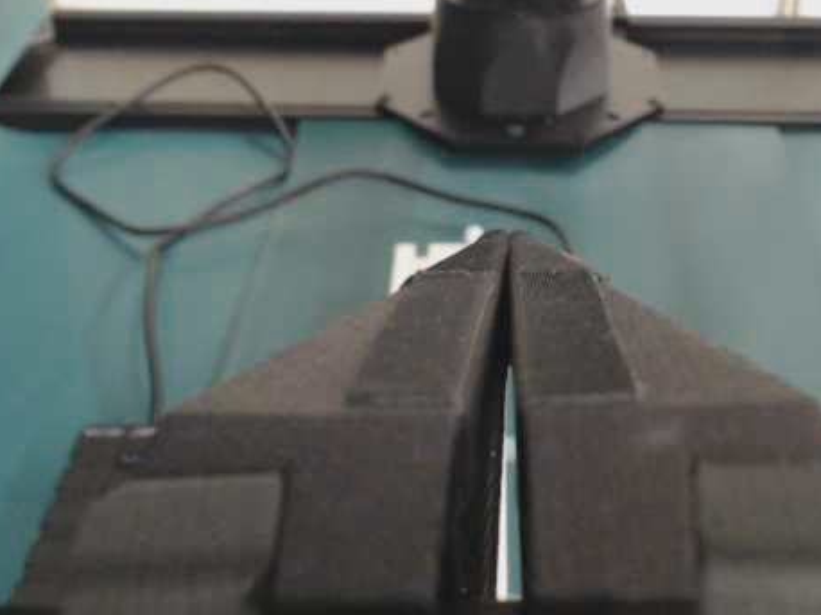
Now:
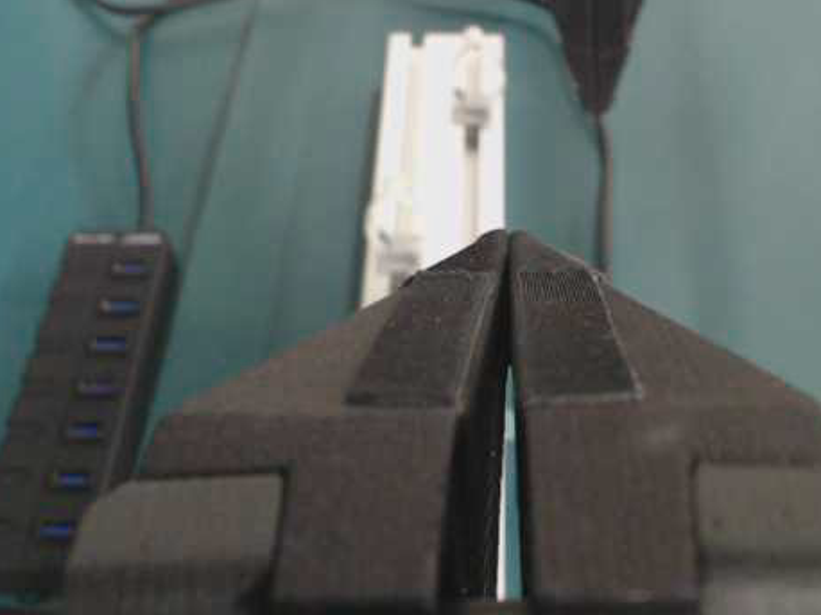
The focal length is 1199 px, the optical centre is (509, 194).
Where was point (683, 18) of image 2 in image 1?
[674, 231]
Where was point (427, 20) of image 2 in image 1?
[431, 235]
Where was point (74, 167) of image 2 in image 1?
[88, 373]
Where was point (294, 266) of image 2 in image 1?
hidden
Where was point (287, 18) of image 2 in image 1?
[299, 237]
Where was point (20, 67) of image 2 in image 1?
[42, 284]
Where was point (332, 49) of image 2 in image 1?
[341, 263]
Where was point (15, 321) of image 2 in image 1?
[20, 516]
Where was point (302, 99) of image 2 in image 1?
[310, 307]
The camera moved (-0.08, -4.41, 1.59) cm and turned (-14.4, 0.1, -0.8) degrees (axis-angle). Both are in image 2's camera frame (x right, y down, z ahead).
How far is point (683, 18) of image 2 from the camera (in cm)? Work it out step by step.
Same point in image 1: (674, 231)
Lens distortion: small
Corrected for the turn = (674, 231) rotated by (14.4, -0.1, 0.8) degrees = (677, -72)
Disparity in y = -72 - 18 = -90 px
Pixels from centre = -72 - 194 = -266 px
Depth = (focal length * move down - pixels from centre * move ahead) / disparity = (1199 * (-4.41) - (-266) * 1.59) / (-90) = (-5287.59 - (-422.94)) / (-90) = -4864.65 / (-90) = 54.1 cm
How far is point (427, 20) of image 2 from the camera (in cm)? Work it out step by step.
Same point in image 1: (431, 235)
Lens distortion: small
Corrected for the turn = (431, 235) rotated by (14.4, -0.1, 0.8) degrees = (429, -72)
Disparity in y = -72 - 20 = -92 px
Pixels from centre = -72 - 194 = -266 px
Depth = (focal length * move down - pixels from centre * move ahead) / disparity = (1199 * (-4.41) - (-266) * 1.59) / (-92) = (-5287.59 - (-422.94)) / (-92) = -4864.65 / (-92) = 52.9 cm
